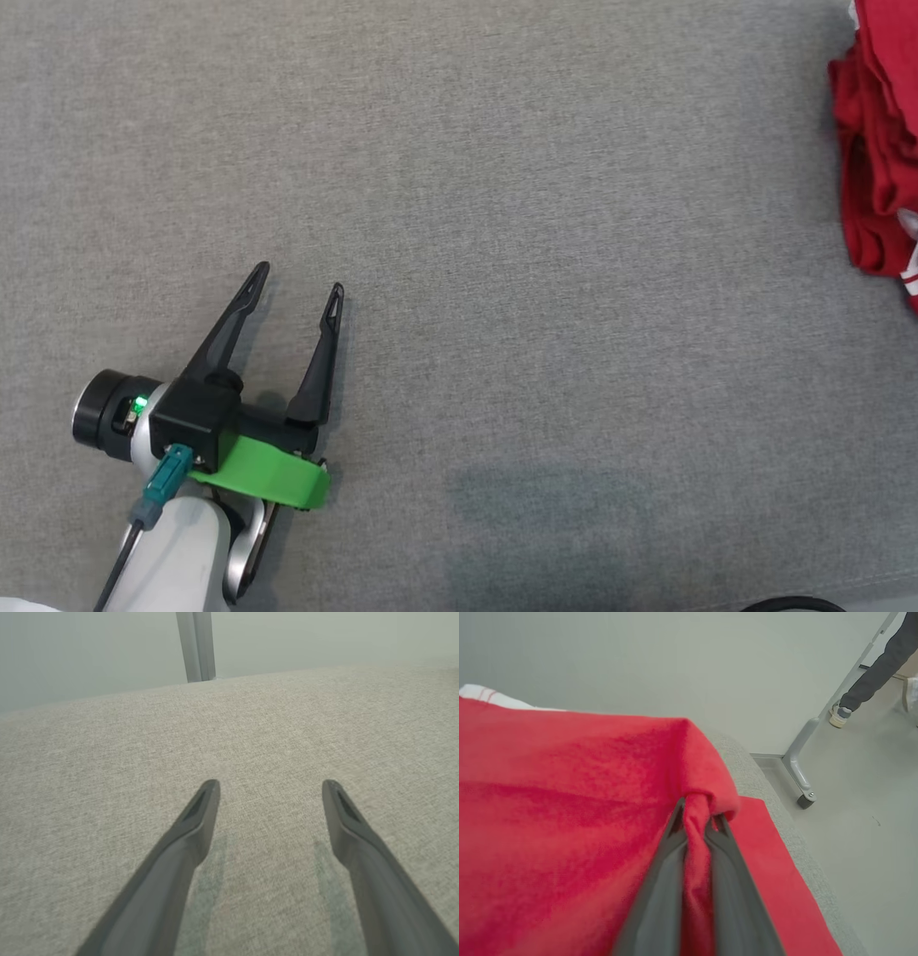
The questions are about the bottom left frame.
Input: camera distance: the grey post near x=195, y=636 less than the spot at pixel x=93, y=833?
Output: no
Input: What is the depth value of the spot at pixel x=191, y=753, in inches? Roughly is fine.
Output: 7 in
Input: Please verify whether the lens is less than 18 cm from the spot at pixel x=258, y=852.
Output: yes
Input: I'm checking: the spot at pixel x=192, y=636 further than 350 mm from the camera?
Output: yes
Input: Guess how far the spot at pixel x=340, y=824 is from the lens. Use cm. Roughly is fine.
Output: 8 cm
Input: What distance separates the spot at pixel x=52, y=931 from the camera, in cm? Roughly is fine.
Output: 10 cm
